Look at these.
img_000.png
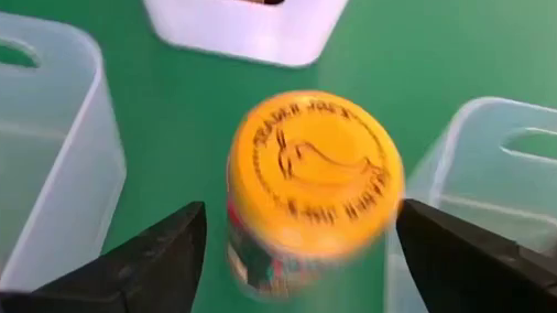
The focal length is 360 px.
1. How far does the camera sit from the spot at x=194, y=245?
92 mm
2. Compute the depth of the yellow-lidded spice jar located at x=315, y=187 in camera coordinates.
94 mm
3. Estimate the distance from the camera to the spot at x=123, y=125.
222 mm
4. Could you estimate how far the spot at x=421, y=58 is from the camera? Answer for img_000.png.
285 mm
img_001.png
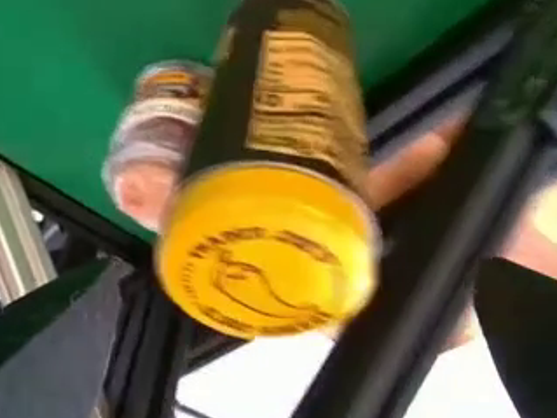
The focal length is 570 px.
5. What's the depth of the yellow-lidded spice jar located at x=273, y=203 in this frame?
126 mm
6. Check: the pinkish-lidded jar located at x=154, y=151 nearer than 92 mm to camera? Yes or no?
no
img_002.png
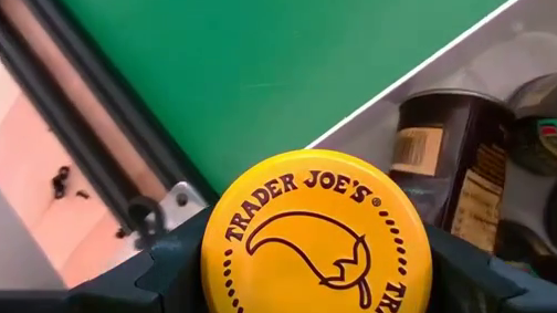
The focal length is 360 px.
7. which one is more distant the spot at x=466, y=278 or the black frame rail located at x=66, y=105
the black frame rail located at x=66, y=105
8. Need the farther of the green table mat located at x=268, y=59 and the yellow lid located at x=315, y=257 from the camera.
the green table mat
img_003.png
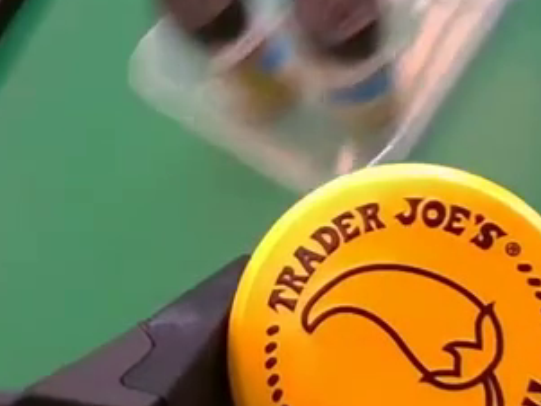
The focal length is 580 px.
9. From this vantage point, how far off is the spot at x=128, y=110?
385 mm
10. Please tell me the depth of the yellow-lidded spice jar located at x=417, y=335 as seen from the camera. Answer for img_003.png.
72 mm
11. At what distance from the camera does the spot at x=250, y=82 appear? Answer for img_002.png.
235 mm
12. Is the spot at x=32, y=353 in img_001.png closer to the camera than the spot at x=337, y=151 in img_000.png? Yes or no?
yes
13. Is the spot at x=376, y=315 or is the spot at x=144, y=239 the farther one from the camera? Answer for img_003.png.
the spot at x=144, y=239
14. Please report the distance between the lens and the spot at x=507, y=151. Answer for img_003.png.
314 mm
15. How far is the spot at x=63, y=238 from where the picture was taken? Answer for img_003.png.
375 mm
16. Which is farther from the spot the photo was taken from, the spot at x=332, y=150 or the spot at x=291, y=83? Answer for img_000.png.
the spot at x=291, y=83
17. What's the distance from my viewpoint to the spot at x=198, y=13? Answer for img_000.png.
217 mm
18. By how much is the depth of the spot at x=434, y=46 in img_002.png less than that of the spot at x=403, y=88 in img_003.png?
140 mm
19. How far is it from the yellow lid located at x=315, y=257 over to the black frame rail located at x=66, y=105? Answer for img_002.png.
271 mm
